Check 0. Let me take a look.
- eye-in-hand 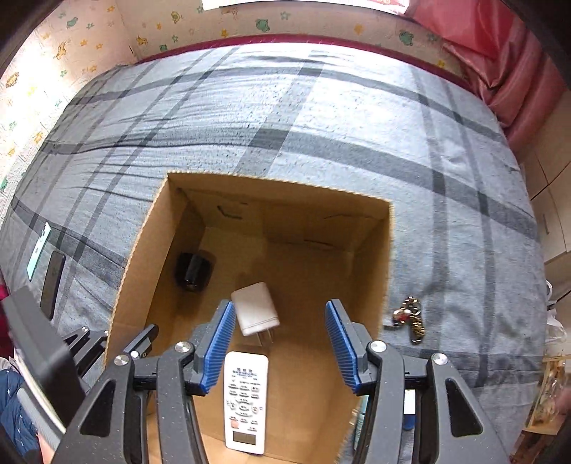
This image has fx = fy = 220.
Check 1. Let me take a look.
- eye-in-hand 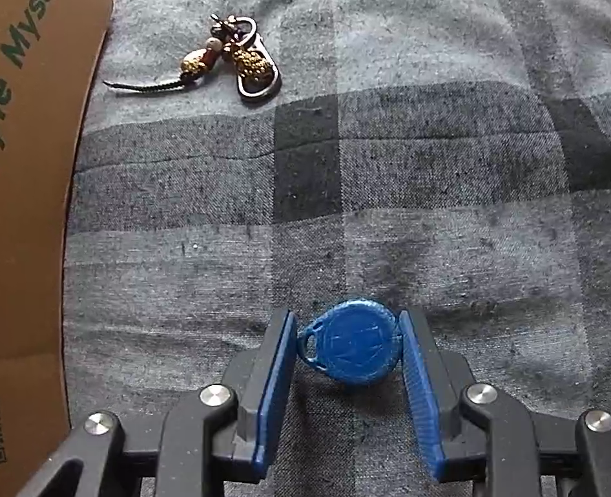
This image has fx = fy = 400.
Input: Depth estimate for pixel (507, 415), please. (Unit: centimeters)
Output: About 7 cm
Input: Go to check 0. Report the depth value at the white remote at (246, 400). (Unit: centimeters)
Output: About 19 cm
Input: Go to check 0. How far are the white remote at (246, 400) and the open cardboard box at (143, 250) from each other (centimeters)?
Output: About 18 cm
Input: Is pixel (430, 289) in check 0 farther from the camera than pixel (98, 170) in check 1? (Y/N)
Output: Y
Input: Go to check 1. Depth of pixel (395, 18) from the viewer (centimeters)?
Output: About 16 cm
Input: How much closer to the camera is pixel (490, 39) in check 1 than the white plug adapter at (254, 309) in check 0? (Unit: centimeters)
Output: 7 cm
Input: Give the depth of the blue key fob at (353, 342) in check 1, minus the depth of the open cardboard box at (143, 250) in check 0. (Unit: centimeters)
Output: -6 cm
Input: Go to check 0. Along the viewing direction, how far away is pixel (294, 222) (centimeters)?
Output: About 23 cm
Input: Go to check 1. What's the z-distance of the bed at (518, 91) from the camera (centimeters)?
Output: About 14 cm
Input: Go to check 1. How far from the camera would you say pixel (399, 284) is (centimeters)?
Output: About 13 cm
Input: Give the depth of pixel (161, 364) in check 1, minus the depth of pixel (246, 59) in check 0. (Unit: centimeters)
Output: -34 cm
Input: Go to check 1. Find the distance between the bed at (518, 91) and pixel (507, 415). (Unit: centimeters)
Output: About 13 cm
